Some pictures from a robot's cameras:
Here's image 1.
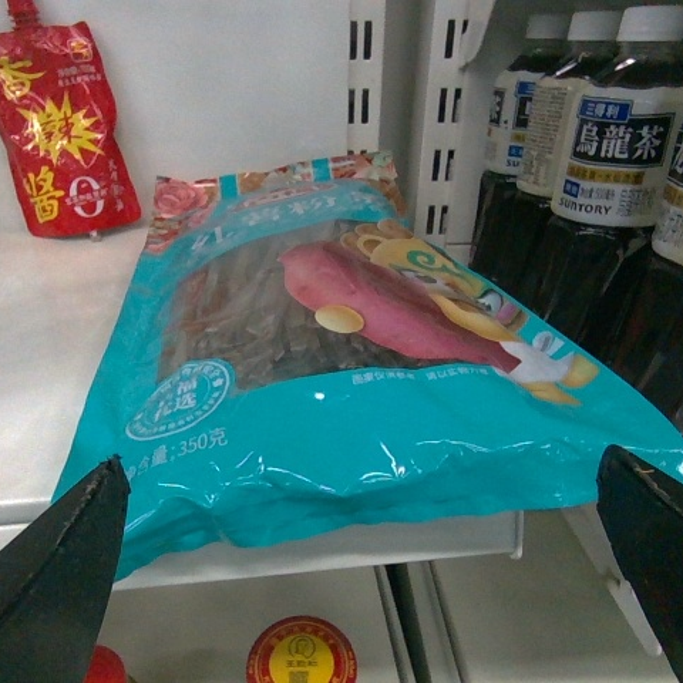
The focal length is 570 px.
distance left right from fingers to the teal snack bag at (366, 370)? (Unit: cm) 1.3cm right
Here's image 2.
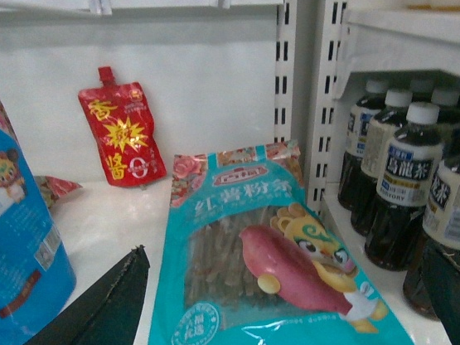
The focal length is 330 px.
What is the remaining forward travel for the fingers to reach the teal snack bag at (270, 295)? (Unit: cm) roughly 11.8cm
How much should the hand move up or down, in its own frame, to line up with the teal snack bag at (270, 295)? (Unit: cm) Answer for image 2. 14.6cm down
